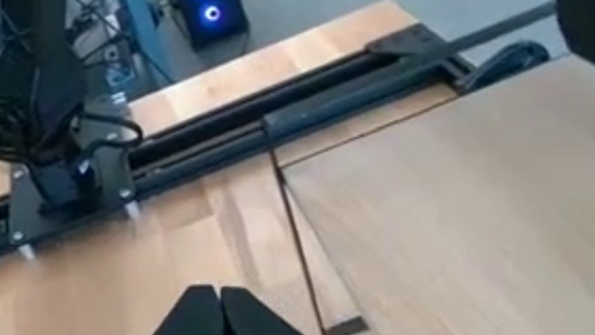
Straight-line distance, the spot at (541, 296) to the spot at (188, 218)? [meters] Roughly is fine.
0.37 meters
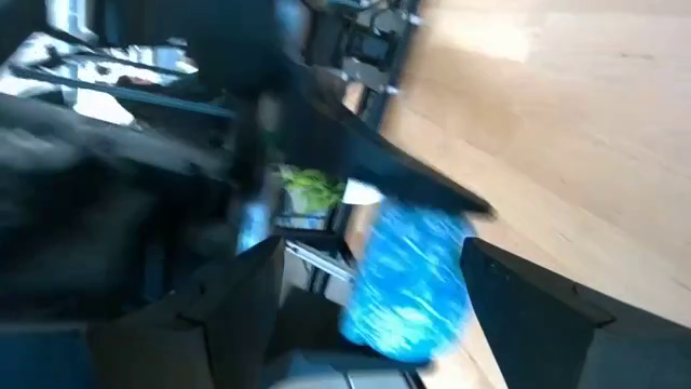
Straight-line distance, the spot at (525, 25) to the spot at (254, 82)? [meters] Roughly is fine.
0.34 meters
